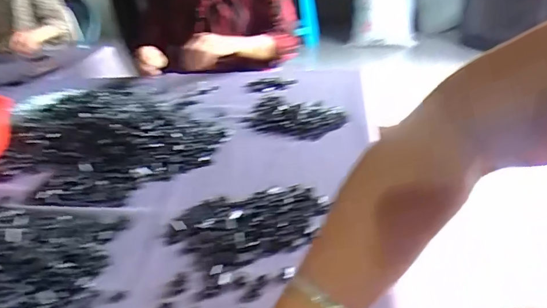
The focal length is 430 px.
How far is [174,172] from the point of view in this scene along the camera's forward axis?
0.67 m

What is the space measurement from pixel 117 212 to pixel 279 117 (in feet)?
1.14

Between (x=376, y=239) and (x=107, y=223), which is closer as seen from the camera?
(x=376, y=239)

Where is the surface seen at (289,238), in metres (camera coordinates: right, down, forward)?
(0.018, 0.097, 0.503)

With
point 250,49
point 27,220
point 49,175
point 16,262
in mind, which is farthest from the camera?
point 250,49

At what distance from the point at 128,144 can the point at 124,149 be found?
1.2 centimetres

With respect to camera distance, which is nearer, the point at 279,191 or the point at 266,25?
the point at 279,191

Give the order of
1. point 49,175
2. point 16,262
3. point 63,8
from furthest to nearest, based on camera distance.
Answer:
1. point 63,8
2. point 49,175
3. point 16,262

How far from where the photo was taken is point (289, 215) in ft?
1.76

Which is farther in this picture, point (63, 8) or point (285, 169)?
point (63, 8)

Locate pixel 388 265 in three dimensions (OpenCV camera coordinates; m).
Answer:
(0.074, 0.072, 0.282)

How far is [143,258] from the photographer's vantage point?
0.50 metres

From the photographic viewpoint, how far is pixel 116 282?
0.46 meters

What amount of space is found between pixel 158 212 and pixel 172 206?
1.9 cm

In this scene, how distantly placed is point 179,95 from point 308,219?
1.838ft

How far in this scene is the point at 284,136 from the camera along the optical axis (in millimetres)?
743

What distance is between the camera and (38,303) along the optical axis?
1.397 ft

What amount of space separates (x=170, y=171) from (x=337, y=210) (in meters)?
0.43

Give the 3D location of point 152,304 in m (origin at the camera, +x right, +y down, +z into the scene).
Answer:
(-0.121, 0.150, 0.430)

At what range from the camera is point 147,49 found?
1.06m

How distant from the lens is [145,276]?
1.551 feet

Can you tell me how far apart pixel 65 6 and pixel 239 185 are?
1443mm

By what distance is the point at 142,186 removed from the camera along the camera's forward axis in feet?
2.09
